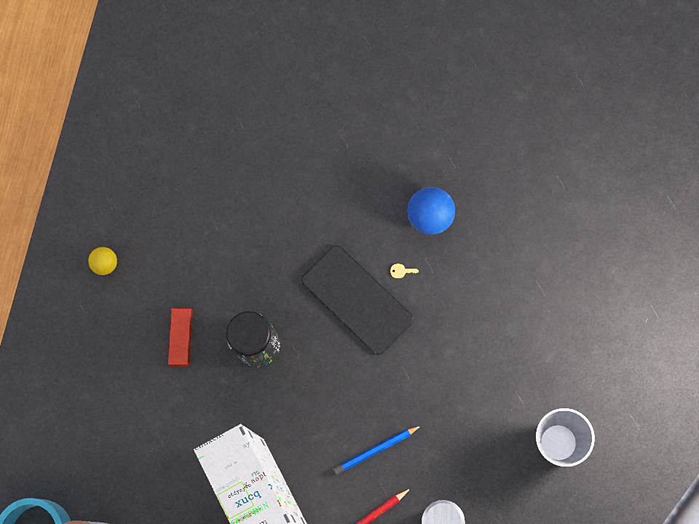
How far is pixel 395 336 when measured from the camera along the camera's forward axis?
167.5 cm

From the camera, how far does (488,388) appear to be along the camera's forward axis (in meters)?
1.659

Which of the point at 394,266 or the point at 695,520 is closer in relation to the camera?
the point at 695,520

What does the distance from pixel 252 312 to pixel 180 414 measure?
0.195 meters

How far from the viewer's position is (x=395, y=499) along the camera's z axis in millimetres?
1623

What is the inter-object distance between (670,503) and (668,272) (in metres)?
0.316

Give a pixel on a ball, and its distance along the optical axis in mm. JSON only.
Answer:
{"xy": [431, 210], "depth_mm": 1654}

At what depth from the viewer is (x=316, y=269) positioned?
1.704 metres

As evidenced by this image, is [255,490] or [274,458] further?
[274,458]

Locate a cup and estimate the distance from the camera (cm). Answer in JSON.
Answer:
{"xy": [565, 437], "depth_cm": 163.4}

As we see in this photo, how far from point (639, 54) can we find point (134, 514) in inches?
38.21

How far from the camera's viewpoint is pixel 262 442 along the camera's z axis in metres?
1.618

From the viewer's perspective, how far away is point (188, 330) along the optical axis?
168.8 cm

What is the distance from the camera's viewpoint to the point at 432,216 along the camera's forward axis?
5.432 ft

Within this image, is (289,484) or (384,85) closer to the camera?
(289,484)

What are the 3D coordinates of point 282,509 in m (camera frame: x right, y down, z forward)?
(-0.079, 0.292, 1.426)

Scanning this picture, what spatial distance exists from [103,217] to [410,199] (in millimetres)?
446

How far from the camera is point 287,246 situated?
5.654ft

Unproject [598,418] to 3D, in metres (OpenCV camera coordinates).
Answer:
(0.339, 0.212, 1.641)
